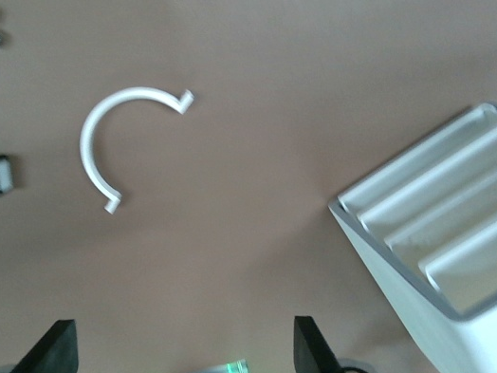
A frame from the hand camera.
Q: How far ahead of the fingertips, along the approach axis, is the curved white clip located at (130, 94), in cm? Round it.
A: I'd say 33 cm.
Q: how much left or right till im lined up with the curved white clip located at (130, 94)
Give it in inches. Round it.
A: My estimate is 4 in to the left.
